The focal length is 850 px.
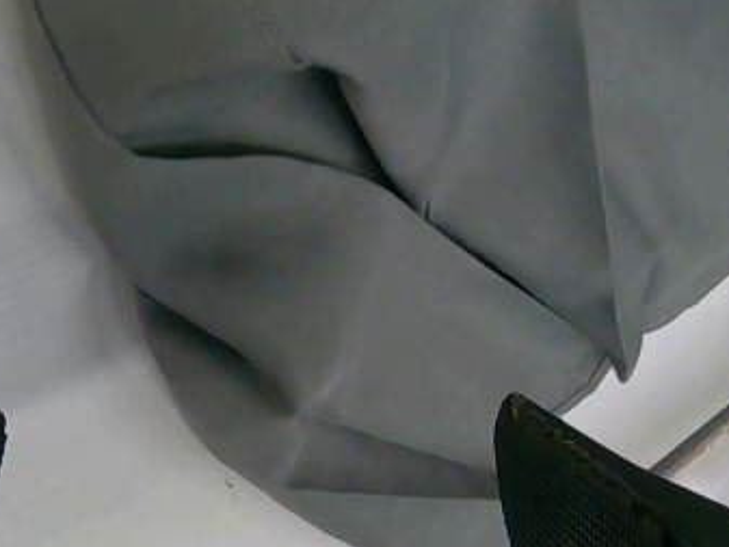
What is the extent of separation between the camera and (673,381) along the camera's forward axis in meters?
0.487

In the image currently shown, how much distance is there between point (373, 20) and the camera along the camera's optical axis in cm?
18.8

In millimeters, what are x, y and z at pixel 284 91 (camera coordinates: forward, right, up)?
(201, -19, 43)

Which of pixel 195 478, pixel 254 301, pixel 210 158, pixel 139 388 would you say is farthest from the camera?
pixel 195 478

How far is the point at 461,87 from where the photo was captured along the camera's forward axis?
0.730 ft

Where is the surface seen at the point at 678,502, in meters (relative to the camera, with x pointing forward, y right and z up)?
(0.098, 0.035, -0.026)

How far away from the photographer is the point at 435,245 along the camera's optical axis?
0.814 feet

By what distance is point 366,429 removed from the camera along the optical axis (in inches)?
10.45

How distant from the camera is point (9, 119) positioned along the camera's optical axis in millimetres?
199

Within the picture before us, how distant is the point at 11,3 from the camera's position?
0.191m

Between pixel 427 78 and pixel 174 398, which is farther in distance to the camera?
pixel 174 398

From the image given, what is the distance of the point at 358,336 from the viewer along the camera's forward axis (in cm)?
24.4

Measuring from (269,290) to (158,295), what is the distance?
0.100 ft

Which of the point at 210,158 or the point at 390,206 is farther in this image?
the point at 390,206

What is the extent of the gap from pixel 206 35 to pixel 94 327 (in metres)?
0.095

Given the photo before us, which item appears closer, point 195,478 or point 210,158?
point 210,158

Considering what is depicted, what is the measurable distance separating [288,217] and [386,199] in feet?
0.090

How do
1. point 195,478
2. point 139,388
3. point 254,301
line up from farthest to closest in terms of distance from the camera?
point 195,478, point 139,388, point 254,301

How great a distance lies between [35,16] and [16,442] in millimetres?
115

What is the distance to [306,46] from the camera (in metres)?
0.180

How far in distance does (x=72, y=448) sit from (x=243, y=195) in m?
0.095

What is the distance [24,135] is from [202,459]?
12.5 cm

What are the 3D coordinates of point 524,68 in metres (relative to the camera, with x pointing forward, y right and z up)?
(0.235, 0.042, 0.055)
